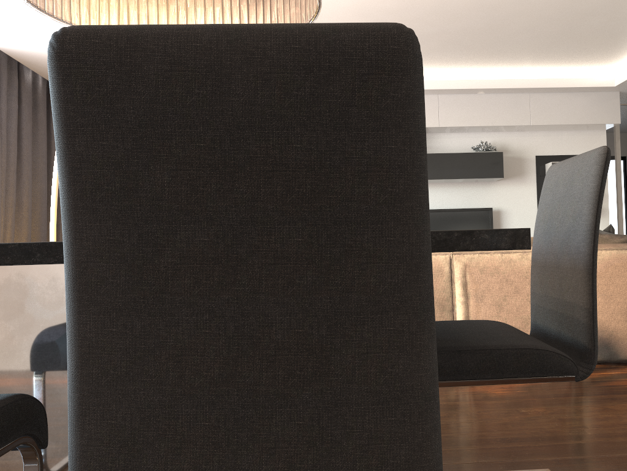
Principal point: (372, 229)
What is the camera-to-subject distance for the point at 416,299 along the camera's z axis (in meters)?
0.58

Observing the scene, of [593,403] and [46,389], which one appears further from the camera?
[593,403]

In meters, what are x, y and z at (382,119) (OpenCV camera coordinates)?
(0.01, -0.11, 0.54)

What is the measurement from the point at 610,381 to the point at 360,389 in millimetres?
2519

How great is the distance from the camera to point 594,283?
1.30 metres

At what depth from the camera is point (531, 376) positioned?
127 centimetres

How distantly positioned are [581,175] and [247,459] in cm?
112

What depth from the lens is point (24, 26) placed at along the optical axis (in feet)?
13.9

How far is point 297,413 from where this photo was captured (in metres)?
0.57

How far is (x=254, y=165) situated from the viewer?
54cm

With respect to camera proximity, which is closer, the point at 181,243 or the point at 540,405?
the point at 181,243

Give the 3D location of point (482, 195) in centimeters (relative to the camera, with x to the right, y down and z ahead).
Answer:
(143, -44, 698)

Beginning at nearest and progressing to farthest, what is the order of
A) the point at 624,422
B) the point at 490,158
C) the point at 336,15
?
the point at 624,422 < the point at 336,15 < the point at 490,158

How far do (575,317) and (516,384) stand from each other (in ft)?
4.88

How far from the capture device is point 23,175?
535 centimetres

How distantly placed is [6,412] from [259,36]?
83cm

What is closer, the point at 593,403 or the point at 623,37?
the point at 593,403

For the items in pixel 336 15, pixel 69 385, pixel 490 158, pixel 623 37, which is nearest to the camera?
pixel 69 385

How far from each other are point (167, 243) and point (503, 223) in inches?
264

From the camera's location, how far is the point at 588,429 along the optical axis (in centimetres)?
206

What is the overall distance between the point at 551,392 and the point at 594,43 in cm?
425

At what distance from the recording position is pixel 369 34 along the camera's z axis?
1.74ft

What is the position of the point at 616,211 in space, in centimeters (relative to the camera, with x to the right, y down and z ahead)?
(333, -25, 736)
